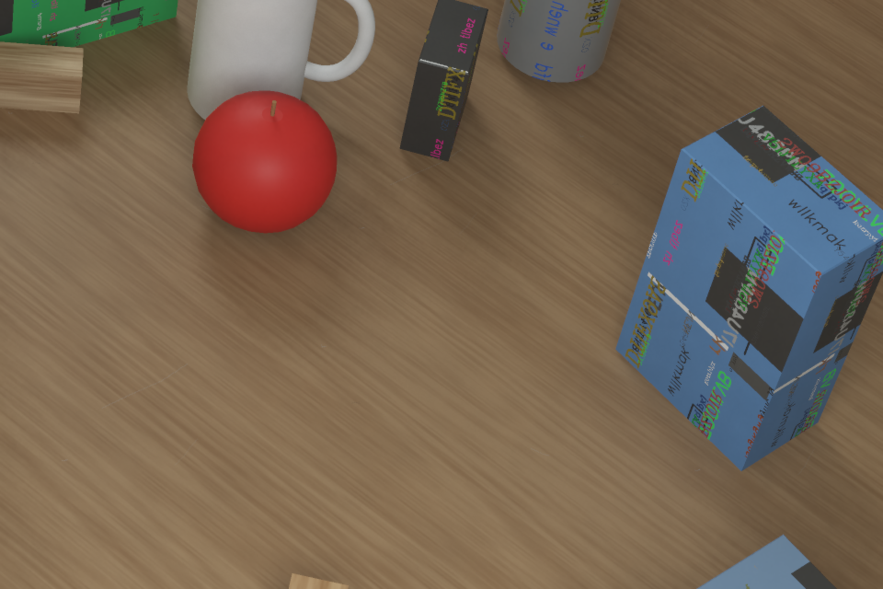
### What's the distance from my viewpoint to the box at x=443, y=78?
Approximately 1.51 m.

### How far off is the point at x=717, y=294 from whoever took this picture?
Approximately 1.38 m.

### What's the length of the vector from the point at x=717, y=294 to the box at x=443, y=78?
Approximately 0.23 m.

